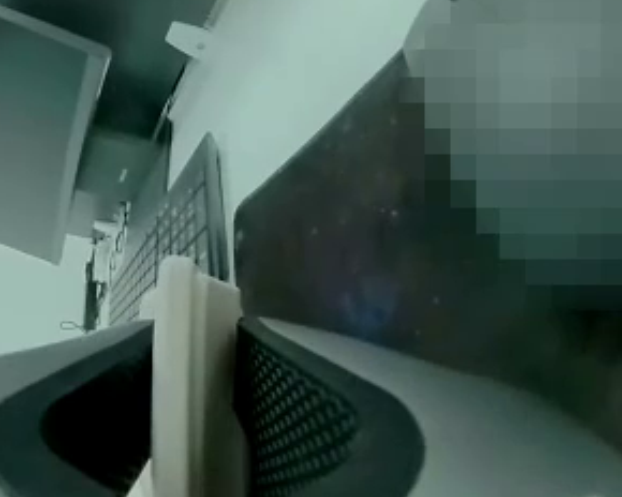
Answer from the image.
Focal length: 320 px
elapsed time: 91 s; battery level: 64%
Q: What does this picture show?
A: It shows a tilted close-up view of a desk, with a keyboard, a dark mat with a starry pattern, and gripper fingers at the bottom edge.
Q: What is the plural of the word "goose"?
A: The plural of "goose" is "geese".
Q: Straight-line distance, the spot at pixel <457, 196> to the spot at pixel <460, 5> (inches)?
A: 2.1
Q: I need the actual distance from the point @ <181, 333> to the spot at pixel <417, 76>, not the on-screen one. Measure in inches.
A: 4.0
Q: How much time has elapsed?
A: 91 seconds
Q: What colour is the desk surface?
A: The desk surface is white, with a slight greenish tint.
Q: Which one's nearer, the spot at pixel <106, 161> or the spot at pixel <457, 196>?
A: spot at pixel <457, 196>
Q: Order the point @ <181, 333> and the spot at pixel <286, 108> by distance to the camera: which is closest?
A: point @ <181, 333>
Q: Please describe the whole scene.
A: The camera looks along a pale desk that appears tilted, with a keyboard and a dark, speckled mat on it. A screen-like panel is at the upper left, and two dark-padded gripper fingers reach in from the bottom with a pale upright object between them. Part of the right side is hidden by large pixelated blocks.
